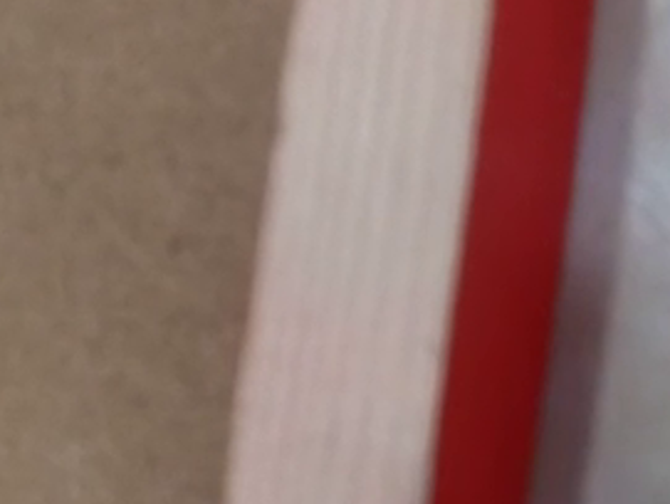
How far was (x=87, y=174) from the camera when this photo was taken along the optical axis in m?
0.108

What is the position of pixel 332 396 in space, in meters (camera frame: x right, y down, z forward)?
(0.000, 0.010, 0.088)

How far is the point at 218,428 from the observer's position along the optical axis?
0.333 feet

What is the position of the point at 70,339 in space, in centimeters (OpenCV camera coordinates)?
(-2.3, 0.8, 10.7)

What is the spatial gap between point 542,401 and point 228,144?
3.3 centimetres

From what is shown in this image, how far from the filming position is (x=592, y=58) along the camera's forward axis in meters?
0.099

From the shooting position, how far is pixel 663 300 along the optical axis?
0.312 ft

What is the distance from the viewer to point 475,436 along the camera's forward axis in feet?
0.294

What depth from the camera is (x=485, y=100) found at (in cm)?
8.7

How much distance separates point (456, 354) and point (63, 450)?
0.039 meters

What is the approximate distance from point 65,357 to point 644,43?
0.055m

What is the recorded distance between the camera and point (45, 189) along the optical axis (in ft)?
0.360

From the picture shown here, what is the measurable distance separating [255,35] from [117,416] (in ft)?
0.111

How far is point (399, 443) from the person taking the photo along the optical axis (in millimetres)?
86

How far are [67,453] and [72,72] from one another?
34mm

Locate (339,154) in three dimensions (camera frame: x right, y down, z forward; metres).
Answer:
(0.000, -0.007, 0.090)

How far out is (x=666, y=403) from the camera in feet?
0.309

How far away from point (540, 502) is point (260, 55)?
0.042 meters
